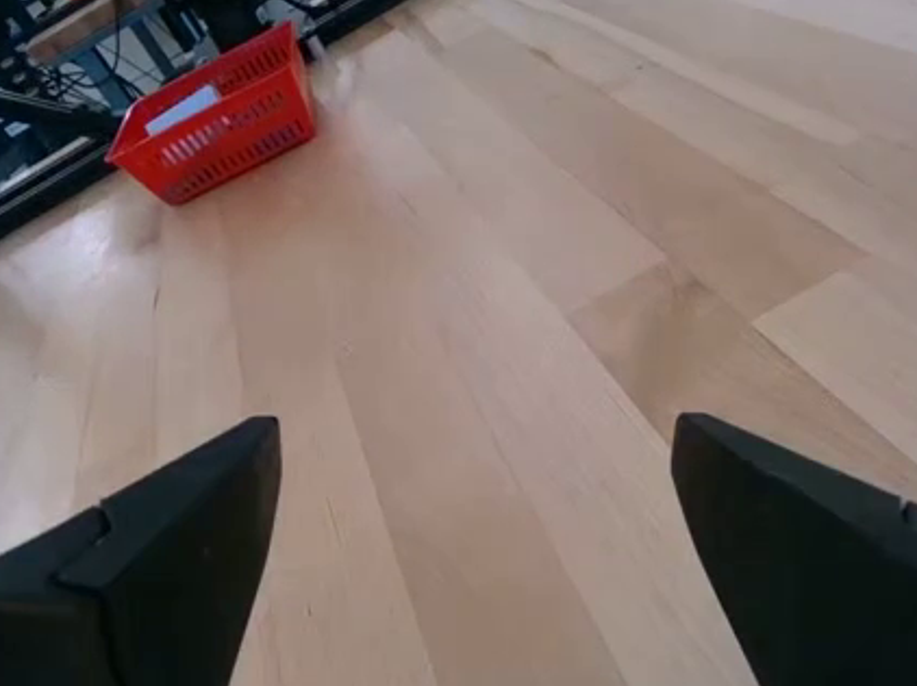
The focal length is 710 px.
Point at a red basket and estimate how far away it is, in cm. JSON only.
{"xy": [216, 124], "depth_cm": 49.1}
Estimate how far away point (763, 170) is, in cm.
28.7
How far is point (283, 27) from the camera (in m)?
0.55
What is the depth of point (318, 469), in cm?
27.7
